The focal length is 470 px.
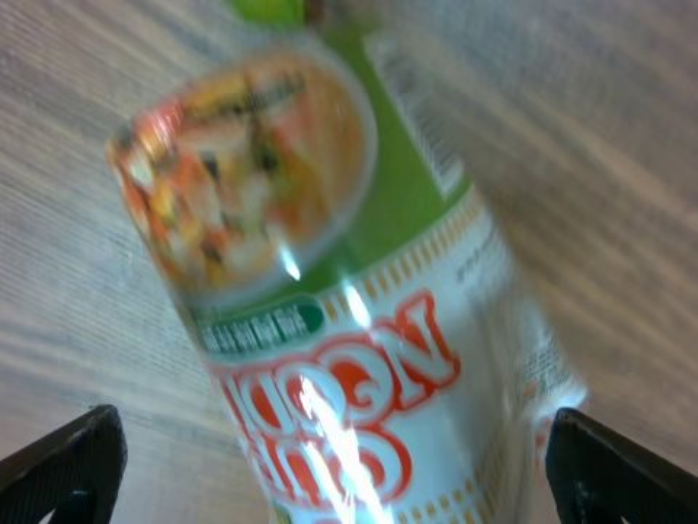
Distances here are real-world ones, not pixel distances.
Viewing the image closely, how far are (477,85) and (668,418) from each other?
15.9 cm

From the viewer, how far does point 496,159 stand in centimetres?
14.9

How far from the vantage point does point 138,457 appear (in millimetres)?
209

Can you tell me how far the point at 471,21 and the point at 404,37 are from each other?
0.062ft

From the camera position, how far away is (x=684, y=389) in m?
0.19

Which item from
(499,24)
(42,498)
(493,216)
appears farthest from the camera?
(493,216)

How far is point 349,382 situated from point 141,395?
0.14 m

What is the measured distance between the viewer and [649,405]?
7.62 inches

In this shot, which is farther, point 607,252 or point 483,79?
point 607,252

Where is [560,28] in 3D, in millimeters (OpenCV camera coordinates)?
(59, -65, 133)

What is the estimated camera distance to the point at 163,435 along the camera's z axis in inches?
8.00

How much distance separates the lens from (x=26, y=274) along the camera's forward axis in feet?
0.55

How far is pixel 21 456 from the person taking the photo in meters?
0.07

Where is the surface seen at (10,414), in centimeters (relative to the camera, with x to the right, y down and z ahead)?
(-14.7, 6.6, 19.9)

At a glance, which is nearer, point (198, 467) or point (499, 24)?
point (499, 24)

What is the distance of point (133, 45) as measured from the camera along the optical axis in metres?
0.14

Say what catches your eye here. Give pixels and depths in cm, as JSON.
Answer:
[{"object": "instant noodle cup", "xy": [307, 262], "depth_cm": 9.2}]

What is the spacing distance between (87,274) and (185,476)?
0.352ft
